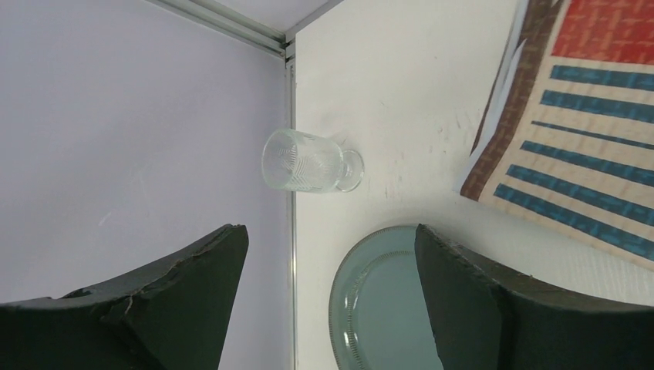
Q: Along the gripper's forward direction, how far do the fingertips have left to the blue-grey plate at (378, 301)?
A: Projected onto the approach axis, the distance from the fingertips to the blue-grey plate at (378, 301) comes to 85 millimetres.
Q: Compute the distance from the fingertips to the placemat at (571, 132).
A: From the fingertips, the distance to the placemat at (571, 132) comes to 251 millimetres.
Q: The blue-grey plate at (378, 301), left of the hand or right of it?
A: The blue-grey plate at (378, 301) lies to the gripper's right.
